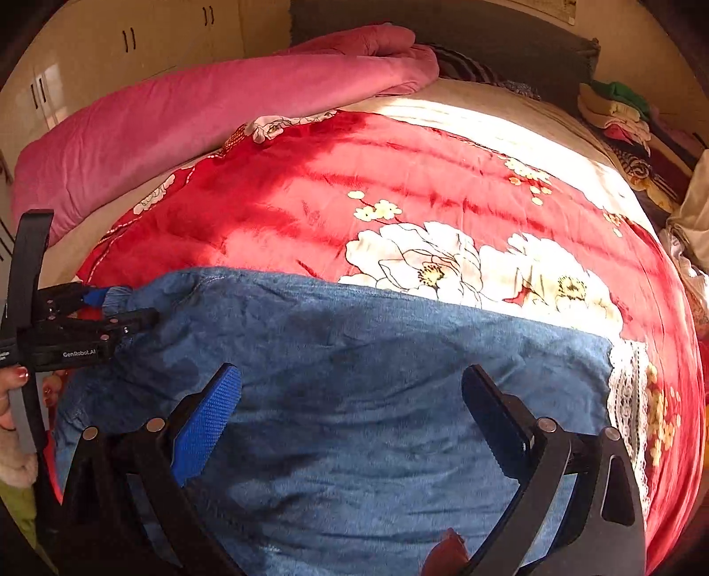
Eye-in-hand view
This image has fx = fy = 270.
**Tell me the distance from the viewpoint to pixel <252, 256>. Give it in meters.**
0.220 meters.

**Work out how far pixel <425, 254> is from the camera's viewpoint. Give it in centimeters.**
22.1 centimeters.

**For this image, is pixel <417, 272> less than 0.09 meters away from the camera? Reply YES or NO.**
NO.

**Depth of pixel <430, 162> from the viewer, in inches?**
13.0 inches.

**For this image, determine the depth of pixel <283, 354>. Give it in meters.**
0.166 meters.

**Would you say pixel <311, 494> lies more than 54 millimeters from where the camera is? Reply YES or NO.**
YES.

